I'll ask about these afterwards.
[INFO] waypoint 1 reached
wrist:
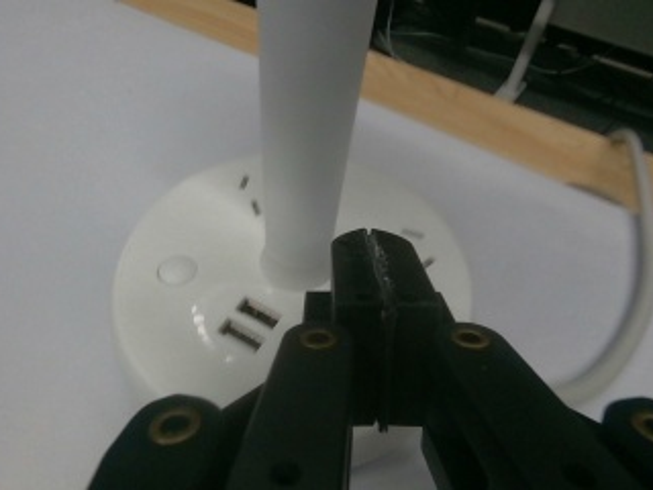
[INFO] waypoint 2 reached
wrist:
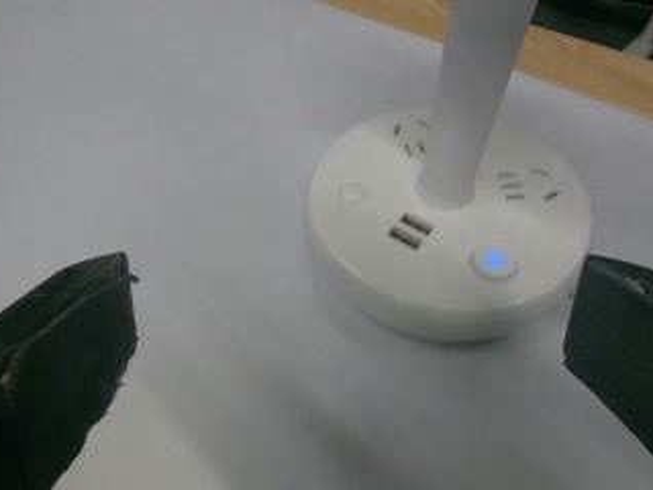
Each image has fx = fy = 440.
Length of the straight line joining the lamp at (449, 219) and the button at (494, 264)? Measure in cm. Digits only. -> 2.5
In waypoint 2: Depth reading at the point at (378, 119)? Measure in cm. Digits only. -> 21.7
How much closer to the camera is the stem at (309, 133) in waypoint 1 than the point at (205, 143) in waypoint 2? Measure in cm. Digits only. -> 16.0
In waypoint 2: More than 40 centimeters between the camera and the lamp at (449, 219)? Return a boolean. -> False
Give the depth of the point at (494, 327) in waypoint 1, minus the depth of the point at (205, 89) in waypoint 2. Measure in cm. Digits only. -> -11.8
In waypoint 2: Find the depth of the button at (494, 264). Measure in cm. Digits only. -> 16.5
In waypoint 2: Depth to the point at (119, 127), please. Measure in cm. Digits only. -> 26.8
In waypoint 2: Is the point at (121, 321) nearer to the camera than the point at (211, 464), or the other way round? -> point at (121, 321)
